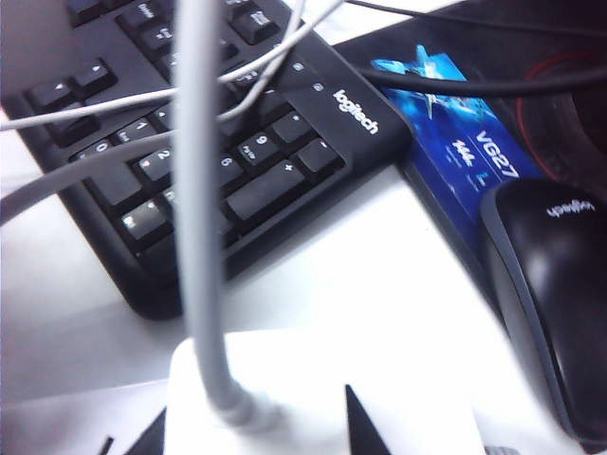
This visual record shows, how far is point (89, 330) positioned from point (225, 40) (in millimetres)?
152

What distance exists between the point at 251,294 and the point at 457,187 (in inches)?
4.38

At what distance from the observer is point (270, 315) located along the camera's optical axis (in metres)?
0.185

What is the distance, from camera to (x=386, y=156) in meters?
0.202

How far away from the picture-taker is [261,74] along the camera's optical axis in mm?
211

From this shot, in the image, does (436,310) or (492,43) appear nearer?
(436,310)

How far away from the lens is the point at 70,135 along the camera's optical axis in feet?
0.631

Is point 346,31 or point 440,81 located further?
point 346,31

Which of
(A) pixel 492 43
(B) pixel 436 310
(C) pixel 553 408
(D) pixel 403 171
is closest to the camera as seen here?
(C) pixel 553 408

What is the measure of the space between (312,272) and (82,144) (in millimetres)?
117

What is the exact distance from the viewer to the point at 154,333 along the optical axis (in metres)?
0.177

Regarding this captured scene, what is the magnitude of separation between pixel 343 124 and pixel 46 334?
15.5cm

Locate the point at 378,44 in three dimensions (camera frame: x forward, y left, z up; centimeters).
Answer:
(25.6, -4.1, 10.8)

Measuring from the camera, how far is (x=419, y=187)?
214 millimetres

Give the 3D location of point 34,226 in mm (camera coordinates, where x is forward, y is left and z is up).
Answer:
(197, 125, 0)

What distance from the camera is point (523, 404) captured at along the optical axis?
176mm

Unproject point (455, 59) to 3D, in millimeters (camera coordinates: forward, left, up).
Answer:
(257, -87, 99)

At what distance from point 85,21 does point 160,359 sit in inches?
6.86

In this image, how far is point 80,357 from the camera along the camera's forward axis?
0.562ft

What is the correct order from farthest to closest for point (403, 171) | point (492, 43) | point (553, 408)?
point (492, 43)
point (403, 171)
point (553, 408)

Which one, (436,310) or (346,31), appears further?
(346,31)

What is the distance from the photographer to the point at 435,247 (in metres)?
0.206
